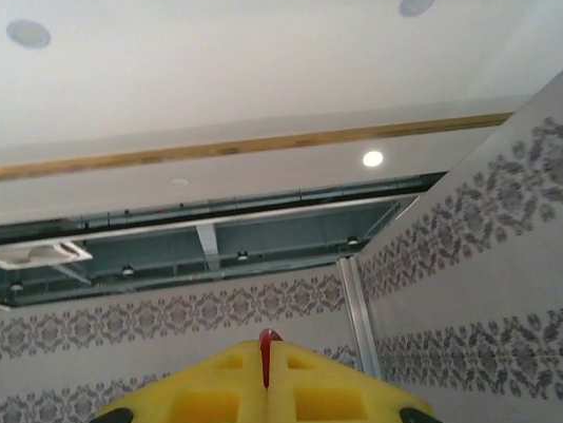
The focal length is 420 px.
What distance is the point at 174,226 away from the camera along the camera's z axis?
3378 millimetres

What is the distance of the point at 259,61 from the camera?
1.821 m

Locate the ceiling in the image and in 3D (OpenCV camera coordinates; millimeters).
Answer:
(238,44), at (-178, -691, 1703)

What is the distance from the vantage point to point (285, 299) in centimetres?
80.4

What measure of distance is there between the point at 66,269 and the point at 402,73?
160.28 inches

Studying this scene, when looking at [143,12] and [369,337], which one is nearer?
[369,337]

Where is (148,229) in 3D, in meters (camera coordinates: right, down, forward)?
(-1.097, 0.147, 3.357)

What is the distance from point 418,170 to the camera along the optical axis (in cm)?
313.2

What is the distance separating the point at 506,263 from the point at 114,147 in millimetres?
2242

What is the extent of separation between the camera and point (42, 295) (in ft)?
14.717

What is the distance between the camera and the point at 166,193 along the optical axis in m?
2.813

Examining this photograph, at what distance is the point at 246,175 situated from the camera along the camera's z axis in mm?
2757

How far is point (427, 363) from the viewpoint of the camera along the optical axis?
0.568m

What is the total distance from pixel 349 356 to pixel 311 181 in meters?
2.300

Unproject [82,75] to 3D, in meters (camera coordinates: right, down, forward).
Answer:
(-0.850, -0.582, 1.715)

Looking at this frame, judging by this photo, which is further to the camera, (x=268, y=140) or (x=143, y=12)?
(x=268, y=140)

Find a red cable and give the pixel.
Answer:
(266, 342)

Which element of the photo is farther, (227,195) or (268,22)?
(227,195)

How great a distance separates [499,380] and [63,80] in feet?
6.192
